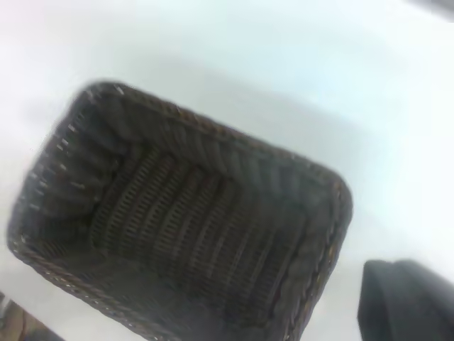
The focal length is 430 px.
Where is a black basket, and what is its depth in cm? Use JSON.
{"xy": [184, 228], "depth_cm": 50.9}
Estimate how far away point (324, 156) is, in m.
0.52
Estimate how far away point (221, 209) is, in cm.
50.8
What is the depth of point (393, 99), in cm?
51.6
